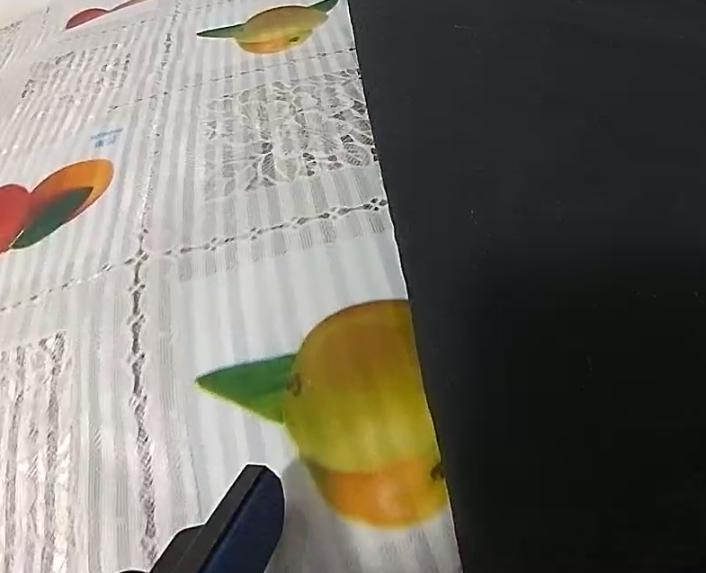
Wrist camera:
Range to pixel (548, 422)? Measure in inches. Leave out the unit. 3.7
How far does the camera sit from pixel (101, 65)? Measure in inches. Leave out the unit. 12.0
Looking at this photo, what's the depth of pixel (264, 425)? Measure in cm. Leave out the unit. 14.5
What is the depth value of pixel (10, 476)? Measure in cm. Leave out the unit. 14.2
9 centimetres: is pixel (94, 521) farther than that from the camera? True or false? true
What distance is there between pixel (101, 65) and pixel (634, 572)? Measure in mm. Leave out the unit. 365
